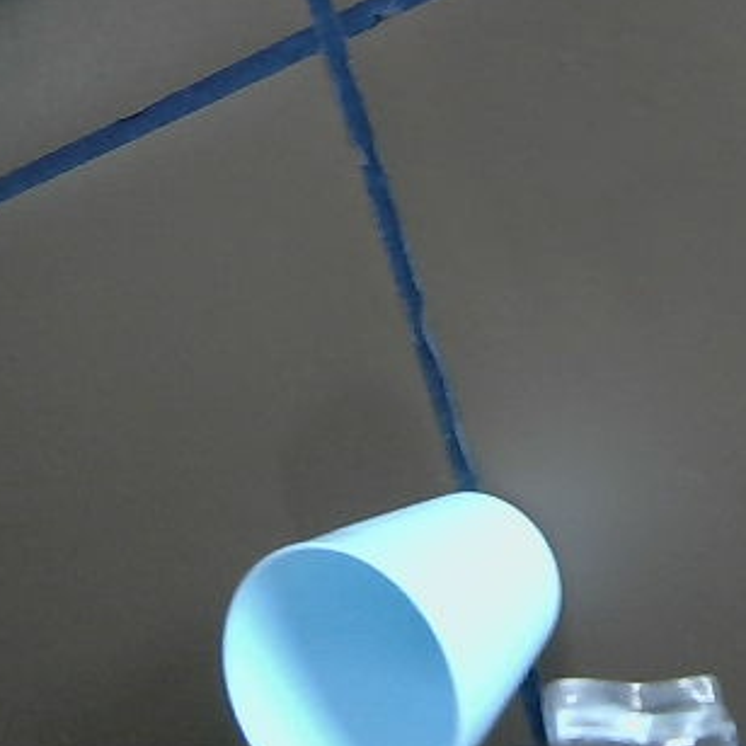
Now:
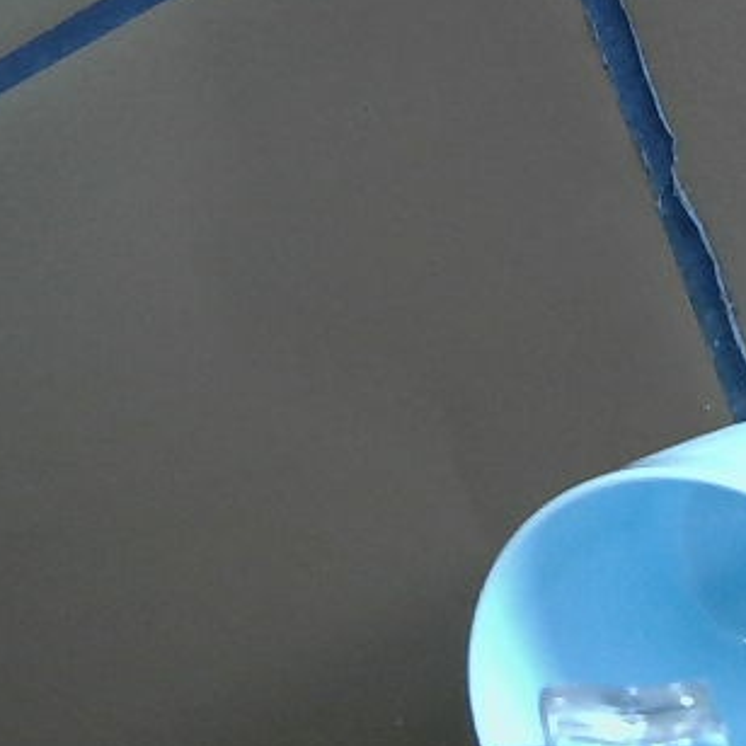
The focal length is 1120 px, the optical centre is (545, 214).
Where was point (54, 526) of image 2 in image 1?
[24, 519]
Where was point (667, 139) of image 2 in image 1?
[418, 294]
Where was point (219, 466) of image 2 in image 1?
[133, 487]
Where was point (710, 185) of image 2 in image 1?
[444, 328]
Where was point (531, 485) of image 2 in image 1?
[331, 520]
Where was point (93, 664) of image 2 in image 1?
[49, 619]
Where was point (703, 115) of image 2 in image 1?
[440, 280]
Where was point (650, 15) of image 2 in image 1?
[409, 209]
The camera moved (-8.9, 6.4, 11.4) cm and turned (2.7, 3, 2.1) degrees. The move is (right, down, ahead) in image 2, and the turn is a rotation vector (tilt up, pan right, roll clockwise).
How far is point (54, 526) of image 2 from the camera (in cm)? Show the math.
In image 1: (24, 519)
Lens distortion: small
Corrected for the turn = (24, 519) rotated by (-2.7, -3, -2.1) degrees = (-44, 606)
Parallax in x = -44 - 54 = -98 px
Pixels from centre = -44 - 545 = -589 px
Depth = (focal length × move right - pixels from centre × move ahead) / parallax = (1120 × (-8.9) - (-589) × 11.4) / (-98) = (-9968 - (-6714.6)) / (-98) = -3253.4 / (-98) = 33.2 cm
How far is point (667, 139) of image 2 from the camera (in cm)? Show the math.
In image 1: (418, 294)
Lens distortion: small
Corrected for the turn = (418, 294) rotated by (-2.7, -3, -2.1) degrees = (362, 354)
Parallax in x = 362 - 667 = -305 px
Pixels from centre = 362 - 545 = -183 px
Depth = (focal length × move right - pixels from centre × move ahead) / parallax = (1120 × (-8.9) - (-183) × 11.4) / (-305) = (-9968 - (-2086.2)) / (-305) = -7881.8 / (-305) = 25.8 cm
